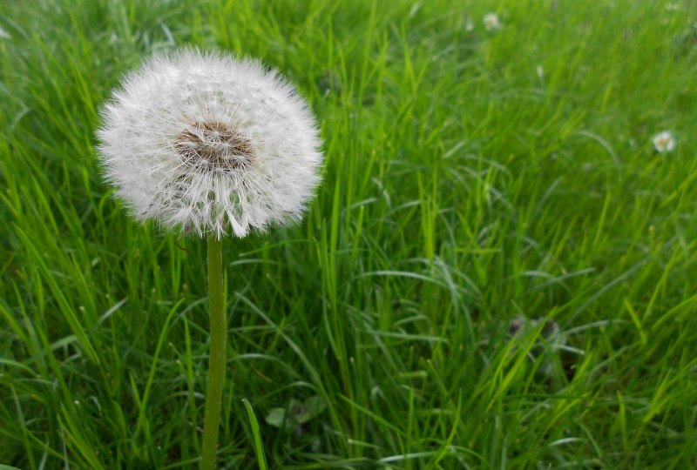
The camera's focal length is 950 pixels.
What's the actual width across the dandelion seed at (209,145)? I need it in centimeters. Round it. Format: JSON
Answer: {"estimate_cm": 4}
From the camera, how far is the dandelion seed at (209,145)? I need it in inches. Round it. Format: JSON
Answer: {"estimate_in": 7}
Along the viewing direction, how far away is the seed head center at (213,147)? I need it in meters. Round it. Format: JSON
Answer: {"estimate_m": 0.19}
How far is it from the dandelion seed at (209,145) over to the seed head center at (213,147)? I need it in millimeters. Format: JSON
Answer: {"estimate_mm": 1}
